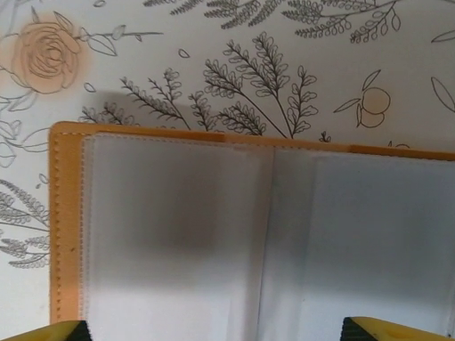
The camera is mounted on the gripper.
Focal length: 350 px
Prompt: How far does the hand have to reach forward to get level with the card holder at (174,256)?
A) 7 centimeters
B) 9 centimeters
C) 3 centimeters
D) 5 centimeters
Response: C

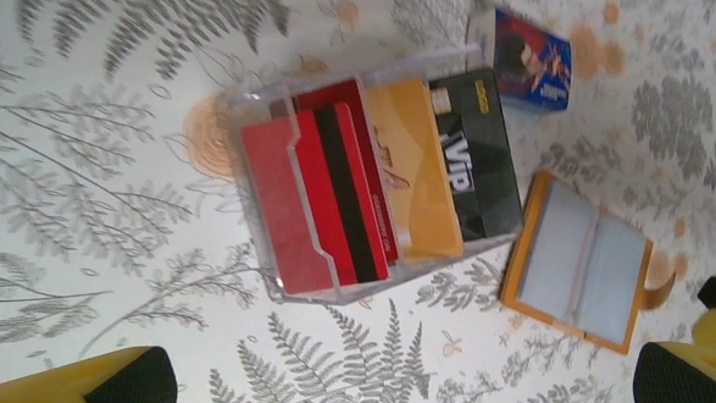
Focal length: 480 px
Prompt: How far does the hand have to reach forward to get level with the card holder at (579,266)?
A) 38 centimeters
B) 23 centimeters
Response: B

